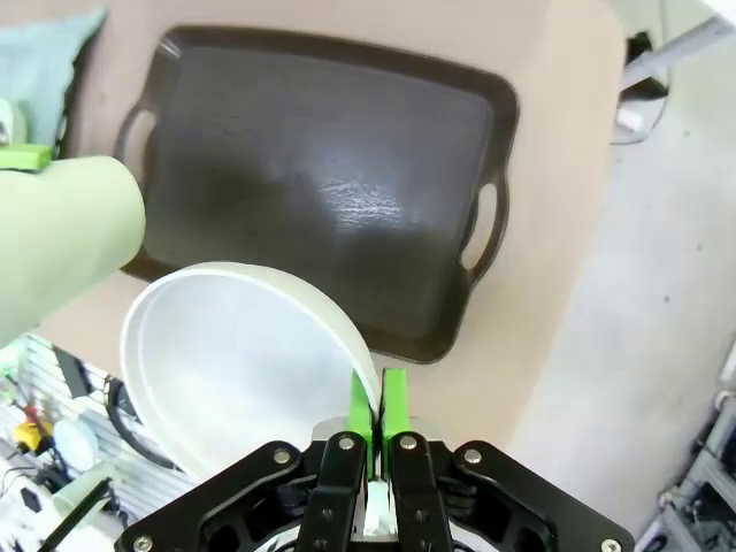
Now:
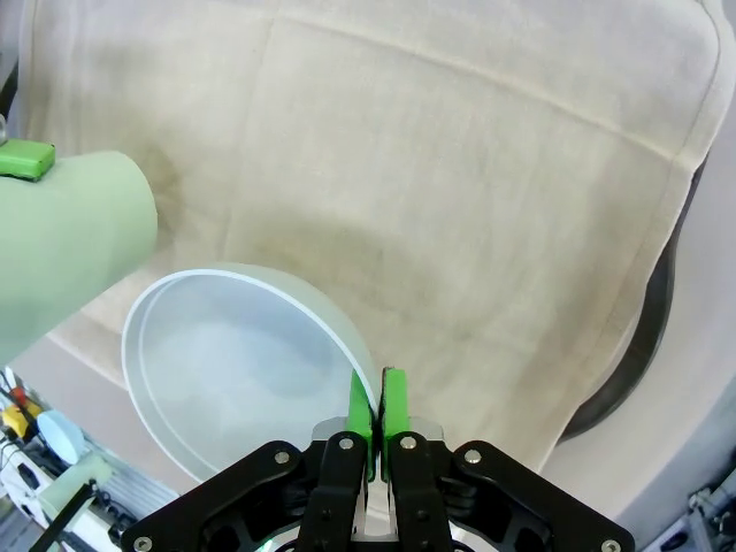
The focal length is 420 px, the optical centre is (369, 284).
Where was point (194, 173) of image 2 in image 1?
[271, 165]
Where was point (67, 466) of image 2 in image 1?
[78, 475]
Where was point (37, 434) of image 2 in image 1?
[48, 449]
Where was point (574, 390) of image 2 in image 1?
[476, 256]
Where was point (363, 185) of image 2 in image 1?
[361, 165]
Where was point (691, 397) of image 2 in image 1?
[555, 266]
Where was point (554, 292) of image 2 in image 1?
[456, 208]
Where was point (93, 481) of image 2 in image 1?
[109, 478]
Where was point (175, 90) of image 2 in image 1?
[261, 122]
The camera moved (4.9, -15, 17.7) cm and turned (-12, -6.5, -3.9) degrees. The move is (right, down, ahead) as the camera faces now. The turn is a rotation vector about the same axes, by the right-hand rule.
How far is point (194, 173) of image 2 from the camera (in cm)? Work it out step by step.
Match in image 1: (271, 165)
Lens distortion: too large to triangulate
Depth ~ 20.2 cm
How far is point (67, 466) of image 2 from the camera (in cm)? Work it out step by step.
Match in image 1: (78, 475)
Lens distortion: too large to triangulate
Depth ~ 65.5 cm
